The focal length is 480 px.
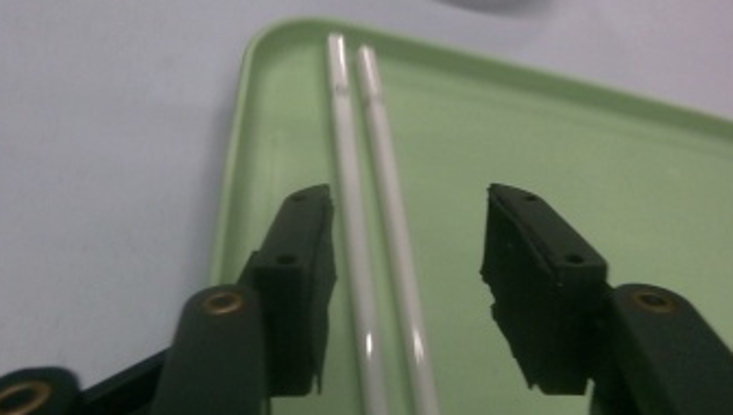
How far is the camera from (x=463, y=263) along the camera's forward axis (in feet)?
0.531

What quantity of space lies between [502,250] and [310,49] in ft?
0.442

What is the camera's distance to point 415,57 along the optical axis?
20.3cm

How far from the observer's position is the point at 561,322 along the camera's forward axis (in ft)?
0.220

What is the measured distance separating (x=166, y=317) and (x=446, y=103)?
0.451 ft

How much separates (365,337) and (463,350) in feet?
0.107

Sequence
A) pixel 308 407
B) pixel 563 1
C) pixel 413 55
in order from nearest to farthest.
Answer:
pixel 308 407, pixel 413 55, pixel 563 1

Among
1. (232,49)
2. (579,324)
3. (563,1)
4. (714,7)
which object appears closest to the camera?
(579,324)

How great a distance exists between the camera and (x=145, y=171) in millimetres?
142

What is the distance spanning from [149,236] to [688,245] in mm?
213

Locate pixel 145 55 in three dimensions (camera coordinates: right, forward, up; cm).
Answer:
(-7.9, 16.8, 5.4)

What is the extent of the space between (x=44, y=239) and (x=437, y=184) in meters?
0.124

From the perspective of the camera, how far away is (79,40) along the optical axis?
0.163 m

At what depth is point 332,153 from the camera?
0.166m

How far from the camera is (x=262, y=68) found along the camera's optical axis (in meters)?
0.174

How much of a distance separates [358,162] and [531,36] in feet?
0.521

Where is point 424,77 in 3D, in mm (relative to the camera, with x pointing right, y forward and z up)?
(25, 206, 57)

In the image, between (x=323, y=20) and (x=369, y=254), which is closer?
(x=369, y=254)

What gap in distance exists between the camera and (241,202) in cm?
14.1

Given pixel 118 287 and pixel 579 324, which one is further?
pixel 118 287

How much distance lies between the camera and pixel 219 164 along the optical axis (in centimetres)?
15.2

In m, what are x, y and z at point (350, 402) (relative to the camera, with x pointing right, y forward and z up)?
(-0.004, 0.125, -0.051)

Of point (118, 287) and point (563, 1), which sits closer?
point (118, 287)
